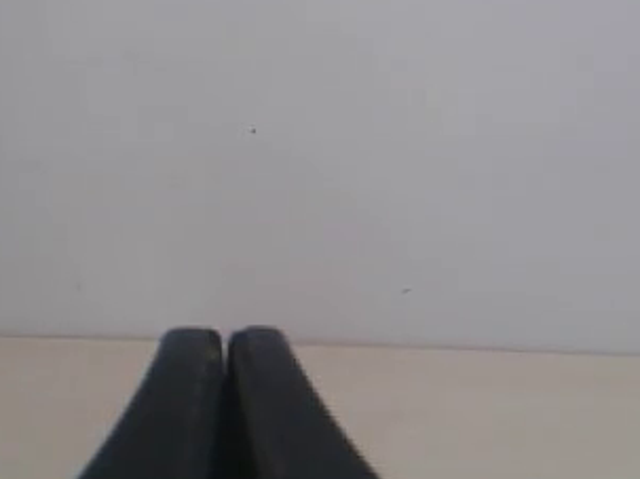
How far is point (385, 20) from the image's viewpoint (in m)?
0.586

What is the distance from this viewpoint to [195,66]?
2.035 ft

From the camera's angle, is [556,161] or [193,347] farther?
[556,161]

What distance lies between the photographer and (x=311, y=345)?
28.18 inches

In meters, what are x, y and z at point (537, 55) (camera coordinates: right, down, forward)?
(0.120, -0.102, 0.584)

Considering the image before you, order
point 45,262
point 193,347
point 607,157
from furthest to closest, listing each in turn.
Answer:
point 45,262 > point 607,157 > point 193,347

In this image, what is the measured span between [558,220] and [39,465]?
13.38 inches

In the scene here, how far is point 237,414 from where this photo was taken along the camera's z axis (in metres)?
0.100

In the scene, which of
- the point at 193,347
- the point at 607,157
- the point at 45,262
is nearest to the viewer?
the point at 193,347

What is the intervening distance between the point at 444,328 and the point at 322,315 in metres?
0.079

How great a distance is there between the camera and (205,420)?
9.7cm

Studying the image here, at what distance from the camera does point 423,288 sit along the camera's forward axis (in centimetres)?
67.8

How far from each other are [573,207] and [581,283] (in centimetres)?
5.3

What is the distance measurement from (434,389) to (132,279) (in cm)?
21.3

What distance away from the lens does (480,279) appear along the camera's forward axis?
2.194 feet

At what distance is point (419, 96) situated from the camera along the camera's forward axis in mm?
608

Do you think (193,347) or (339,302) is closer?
(193,347)

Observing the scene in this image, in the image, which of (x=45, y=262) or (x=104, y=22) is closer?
(x=104, y=22)

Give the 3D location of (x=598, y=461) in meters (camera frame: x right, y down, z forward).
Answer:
(0.147, 0.116, 0.595)

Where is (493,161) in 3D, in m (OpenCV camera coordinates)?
(0.101, -0.046, 0.623)

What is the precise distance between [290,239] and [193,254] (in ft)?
0.224

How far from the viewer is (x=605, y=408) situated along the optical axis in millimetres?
632

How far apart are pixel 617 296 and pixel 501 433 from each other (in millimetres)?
114
